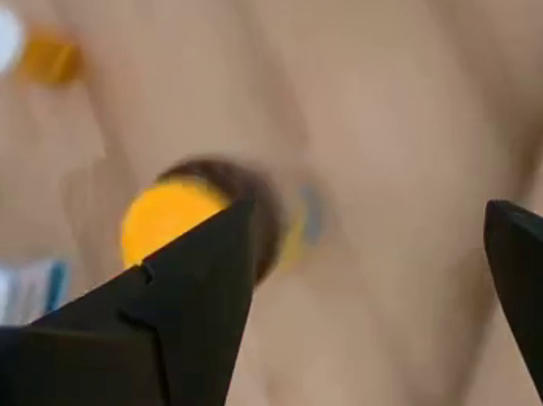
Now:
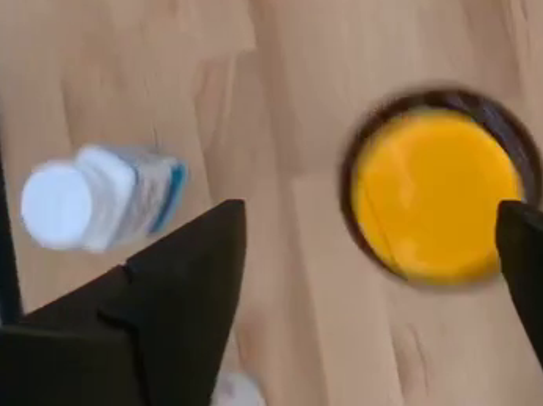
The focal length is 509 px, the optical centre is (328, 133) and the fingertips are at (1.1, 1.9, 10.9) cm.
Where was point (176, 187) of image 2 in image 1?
[59, 282]
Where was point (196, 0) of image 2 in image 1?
[54, 125]
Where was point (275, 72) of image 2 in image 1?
[125, 170]
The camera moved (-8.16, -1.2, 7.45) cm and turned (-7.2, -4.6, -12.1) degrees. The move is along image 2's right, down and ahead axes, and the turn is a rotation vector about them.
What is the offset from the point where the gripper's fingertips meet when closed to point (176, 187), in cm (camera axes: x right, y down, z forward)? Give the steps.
In image 1: (59, 282)
Lens distortion: small
With the camera's turn undone = (59, 282) rotated by (7.2, 4.6, 12.1) degrees = (97, 159)
Parallax in x = 97 - 176 = -79 px
Pixels from centre = 97 - 328 = -231 px
Depth = (focal length * move right - pixels from centre * move ahead) / parallax = (509 * (-8.16) - (-231) * 7.45) / (-79) = (-4153.44 - (-1720.95)) / (-79) = -2432.49 / (-79) = 30.8 cm
Right of the camera = (x - centre x) * depth / focal length = (176 - 328) * 30.8 / 509 = -9.2 cm
Down from the camera = (y - centre y) * depth / focal length = (187 - 133) * 30.8 / 509 = 3.3 cm
From the fingertips = (right, down, depth) - fingertips = (-9.2, 3.3, 30.8) - (1.1, 1.9, 10.9) = (-10.3, 1.4, 19.9) cm
Would closing now pinch that exact spot? no
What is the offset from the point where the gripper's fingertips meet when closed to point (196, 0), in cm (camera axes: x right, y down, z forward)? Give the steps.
In image 1: (54, 125)
Lens distortion: small
With the camera's turn undone = (54, 125) rotated by (7.2, 4.6, 12.1) degrees = (115, 10)
Parallax in x = 115 - 196 = -81 px
Pixels from centre = 115 - 328 = -213 px
Depth = (focal length * move right - pixels from centre * move ahead) / parallax = (509 * (-8.16) - (-213) * 7.45) / (-81) = (-4153.44 - (-1586.85)) / (-81) = -2566.59 / (-81) = 31.7 cm
Right of the camera = (x - centre x) * depth / focal length = (196 - 328) * 31.7 / 509 = -8.2 cm
Down from the camera = (y - centre y) * depth / focal length = (0 - 133) * 31.7 / 509 = -8.3 cm
From the fingertips = (right, down, depth) - fingertips = (-8.2, -8.3, 31.7) - (1.1, 1.9, 10.9) = (-9.3, -10.2, 20.8) cm
Would closing now pinch that exact spot? no
